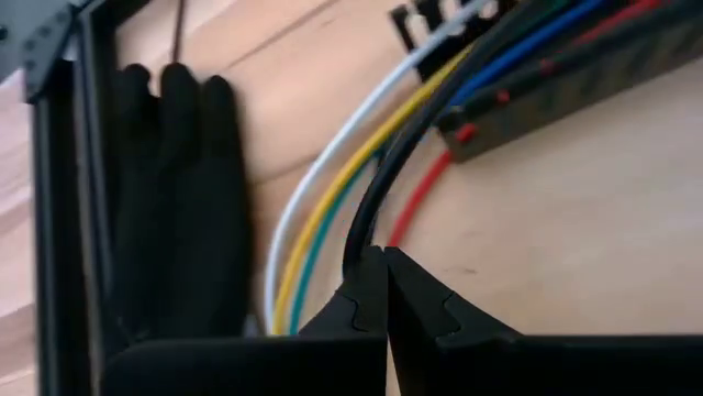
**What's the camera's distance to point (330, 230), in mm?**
I'd estimate 175 millimetres.

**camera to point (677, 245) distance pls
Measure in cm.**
12.2 centimetres or so.

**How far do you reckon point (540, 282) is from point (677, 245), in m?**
0.045 metres or so.

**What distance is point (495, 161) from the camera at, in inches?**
5.9 inches.

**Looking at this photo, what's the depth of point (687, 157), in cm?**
It's 12.6 centimetres away.

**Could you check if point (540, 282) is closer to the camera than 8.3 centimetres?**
No.

